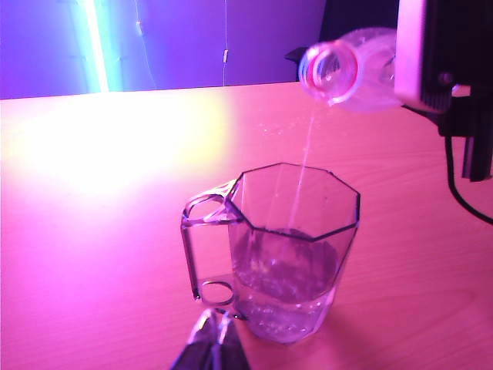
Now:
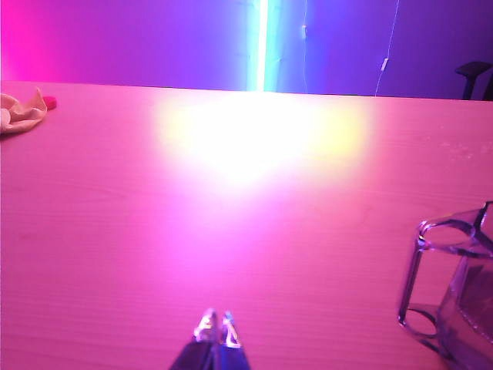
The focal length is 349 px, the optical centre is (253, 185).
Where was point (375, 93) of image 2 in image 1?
[223, 83]
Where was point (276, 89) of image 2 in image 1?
[122, 88]
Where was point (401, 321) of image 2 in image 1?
[195, 297]
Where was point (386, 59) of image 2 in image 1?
[226, 51]
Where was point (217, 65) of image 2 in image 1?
[48, 69]
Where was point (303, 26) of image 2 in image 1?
[138, 22]
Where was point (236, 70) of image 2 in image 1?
[73, 73]
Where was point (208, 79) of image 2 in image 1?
[40, 86]
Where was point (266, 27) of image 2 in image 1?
[96, 25]
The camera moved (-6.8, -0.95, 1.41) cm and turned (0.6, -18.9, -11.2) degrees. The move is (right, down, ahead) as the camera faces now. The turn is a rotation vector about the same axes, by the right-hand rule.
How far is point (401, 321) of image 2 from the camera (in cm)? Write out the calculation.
In image 1: (195, 297)
Lens distortion: small
Without the rotation = (195, 297) rotated by (-0.6, 18.9, 11.2) degrees = (289, 298)
Parallax in x = 289 - 401 = -112 px
Pixels from centre = 289 - 253 = 36 px
Depth = (focal length · move right - pixels from centre · move ahead) / parallax = (349 · (-6.8) - 36 · 1.41) / (-112) = (-2373.2 - 50.76) / (-112) = -2423.96 / (-112) = 21.6 cm
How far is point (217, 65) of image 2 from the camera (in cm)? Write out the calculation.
In image 1: (48, 69)
Lens distortion: small
Without the rotation = (48, 69) rotated by (-0.6, 18.9, 11.2) degrees = (204, 63)
Parallax in x = 204 - 217 = -13 px
Pixels from centre = 204 - 253 = -49 px
Depth = (focal length · move right - pixels from centre · move ahead) / parallax = (349 · (-6.8) - (-49) · 1.41) / (-13) = (-2373.2 - (-69.09)) / (-13) = -2304.11 / (-13) = 177.2 cm
